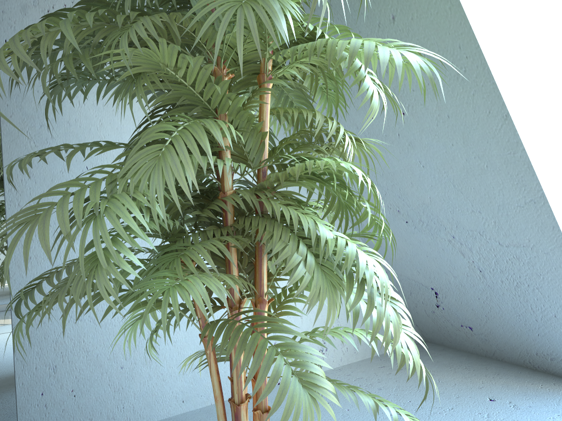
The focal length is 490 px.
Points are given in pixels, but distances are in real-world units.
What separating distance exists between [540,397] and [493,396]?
199mm

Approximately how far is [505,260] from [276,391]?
1.20 meters

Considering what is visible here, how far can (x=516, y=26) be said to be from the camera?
1.62 metres

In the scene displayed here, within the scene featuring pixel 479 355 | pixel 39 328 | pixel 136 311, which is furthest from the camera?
pixel 479 355

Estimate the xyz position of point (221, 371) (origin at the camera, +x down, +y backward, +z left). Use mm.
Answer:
(742, -2243, 274)

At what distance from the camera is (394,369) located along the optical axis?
2.56m

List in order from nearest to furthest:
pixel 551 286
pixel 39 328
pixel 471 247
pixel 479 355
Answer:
pixel 39 328 < pixel 551 286 < pixel 471 247 < pixel 479 355

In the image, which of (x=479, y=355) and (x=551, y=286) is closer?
(x=551, y=286)

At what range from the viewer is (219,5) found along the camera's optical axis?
904 mm

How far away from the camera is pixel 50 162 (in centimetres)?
185

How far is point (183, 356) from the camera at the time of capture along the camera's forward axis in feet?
7.03

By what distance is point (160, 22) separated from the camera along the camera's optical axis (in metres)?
0.79

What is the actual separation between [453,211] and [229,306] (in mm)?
1355

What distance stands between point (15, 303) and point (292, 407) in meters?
1.38

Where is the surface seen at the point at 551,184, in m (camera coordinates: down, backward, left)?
(-0.09, -1.74, -0.97)

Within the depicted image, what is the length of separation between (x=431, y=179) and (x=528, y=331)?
36.0 inches

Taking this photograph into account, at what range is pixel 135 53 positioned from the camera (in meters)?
0.83

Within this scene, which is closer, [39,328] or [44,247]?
[44,247]

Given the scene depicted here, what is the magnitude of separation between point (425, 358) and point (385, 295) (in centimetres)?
210

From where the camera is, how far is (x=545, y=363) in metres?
2.37

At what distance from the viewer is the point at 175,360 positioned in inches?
83.6

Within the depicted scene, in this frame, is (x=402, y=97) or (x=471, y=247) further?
(x=471, y=247)

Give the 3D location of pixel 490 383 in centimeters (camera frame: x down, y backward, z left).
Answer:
(82, -231, -99)
